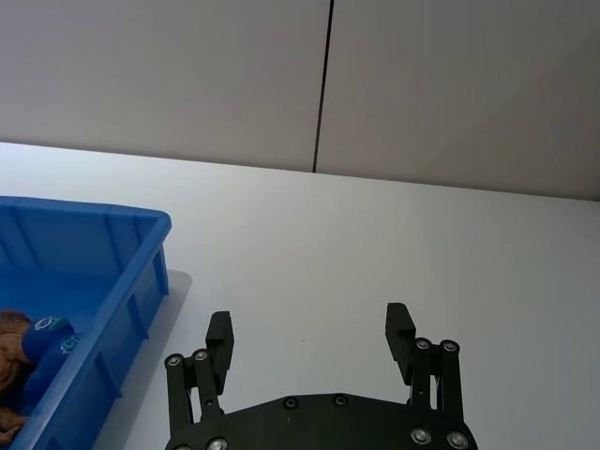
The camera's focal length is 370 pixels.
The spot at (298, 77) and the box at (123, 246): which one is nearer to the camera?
the box at (123, 246)
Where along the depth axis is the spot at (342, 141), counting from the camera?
approximately 50.8 cm
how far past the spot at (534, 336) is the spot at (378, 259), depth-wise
approximately 6.8 cm
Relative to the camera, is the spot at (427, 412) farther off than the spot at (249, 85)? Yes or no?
no
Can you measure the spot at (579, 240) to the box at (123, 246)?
approximately 50.0 cm
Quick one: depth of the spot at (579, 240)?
approximately 43.6 cm
